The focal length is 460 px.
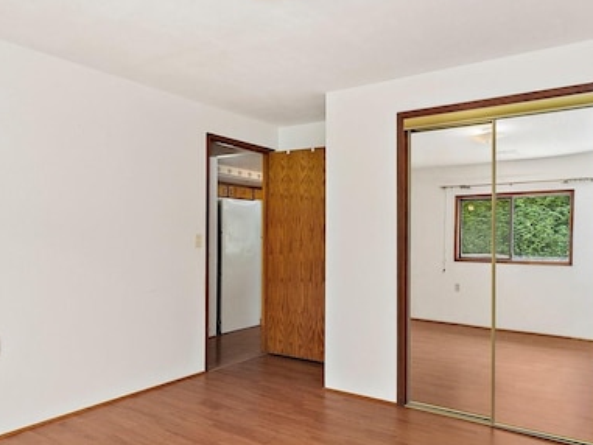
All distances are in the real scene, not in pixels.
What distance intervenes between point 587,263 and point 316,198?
2.58 metres

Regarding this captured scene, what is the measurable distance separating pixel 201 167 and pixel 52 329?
1.86 m

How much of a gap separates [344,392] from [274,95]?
103 inches

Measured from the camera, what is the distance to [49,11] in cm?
268

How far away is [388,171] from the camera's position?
11.8 feet

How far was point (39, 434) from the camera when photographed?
304 centimetres

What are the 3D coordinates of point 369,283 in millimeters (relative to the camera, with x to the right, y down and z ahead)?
(606, 506, 3660)

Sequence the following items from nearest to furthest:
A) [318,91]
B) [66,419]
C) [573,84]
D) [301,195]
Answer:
[573,84]
[66,419]
[318,91]
[301,195]

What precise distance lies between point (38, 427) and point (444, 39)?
3.66 meters

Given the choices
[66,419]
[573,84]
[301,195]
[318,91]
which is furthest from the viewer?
[301,195]

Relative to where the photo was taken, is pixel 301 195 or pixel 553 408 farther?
pixel 301 195

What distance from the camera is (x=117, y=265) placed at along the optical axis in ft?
12.2

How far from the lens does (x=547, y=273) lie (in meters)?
3.03

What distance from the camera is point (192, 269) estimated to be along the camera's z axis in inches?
169

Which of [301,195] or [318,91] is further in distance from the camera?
[301,195]

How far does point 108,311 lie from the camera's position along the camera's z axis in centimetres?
364

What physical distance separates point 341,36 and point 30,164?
222 centimetres

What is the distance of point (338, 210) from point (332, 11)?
1.73 m

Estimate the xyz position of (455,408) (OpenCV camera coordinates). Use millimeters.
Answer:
(1181, 1380, 3228)

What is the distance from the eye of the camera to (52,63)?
336cm

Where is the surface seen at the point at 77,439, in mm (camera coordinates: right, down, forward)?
(-1384, 1387, 2959)

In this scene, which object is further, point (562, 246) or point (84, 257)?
point (84, 257)

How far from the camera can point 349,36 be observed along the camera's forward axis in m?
2.81
